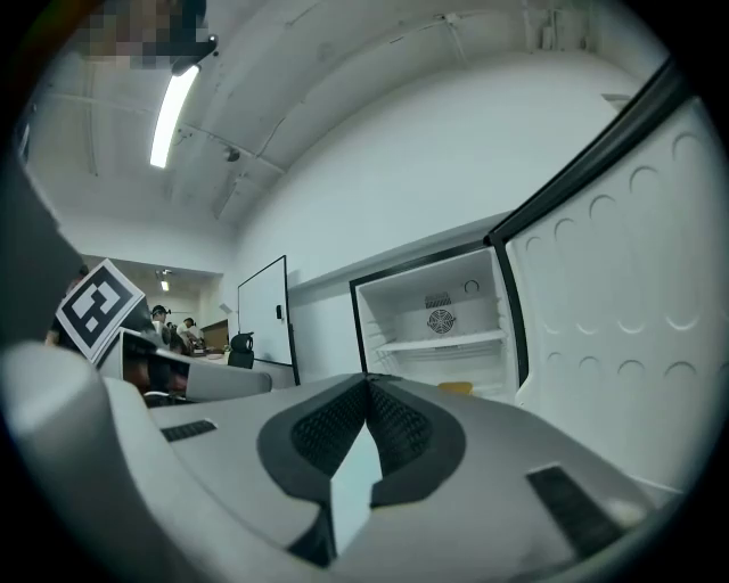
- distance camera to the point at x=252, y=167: 6 ft.
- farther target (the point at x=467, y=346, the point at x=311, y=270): The point at x=311, y=270.
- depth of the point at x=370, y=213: 4 ft.
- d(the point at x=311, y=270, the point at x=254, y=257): 4 ft.
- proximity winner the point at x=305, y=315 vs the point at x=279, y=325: The point at x=279, y=325.
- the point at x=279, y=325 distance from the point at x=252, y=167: 7 ft.
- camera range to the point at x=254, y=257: 7 ft.
